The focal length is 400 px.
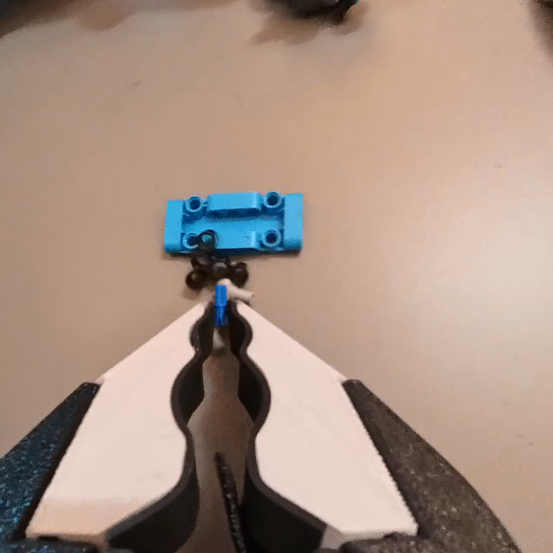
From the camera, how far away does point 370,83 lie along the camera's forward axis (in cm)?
19.1

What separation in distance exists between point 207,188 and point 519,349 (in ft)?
0.443

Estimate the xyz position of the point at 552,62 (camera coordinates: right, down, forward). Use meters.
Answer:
(0.104, -0.079, 0.186)

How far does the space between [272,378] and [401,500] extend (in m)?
0.039

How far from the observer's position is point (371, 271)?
162 millimetres

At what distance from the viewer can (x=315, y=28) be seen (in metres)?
0.203

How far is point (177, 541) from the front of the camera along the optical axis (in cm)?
6.5

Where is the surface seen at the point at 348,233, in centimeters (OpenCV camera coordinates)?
(2.7, -1.5, 16.8)

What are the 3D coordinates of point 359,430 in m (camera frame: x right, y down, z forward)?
(0.017, 0.032, 0.080)

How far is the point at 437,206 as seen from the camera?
0.169 metres

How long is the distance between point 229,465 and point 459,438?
81 mm

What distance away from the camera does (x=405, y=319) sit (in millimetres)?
154

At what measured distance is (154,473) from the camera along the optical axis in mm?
65

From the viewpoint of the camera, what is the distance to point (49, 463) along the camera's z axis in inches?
2.55

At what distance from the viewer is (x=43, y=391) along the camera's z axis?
0.501ft
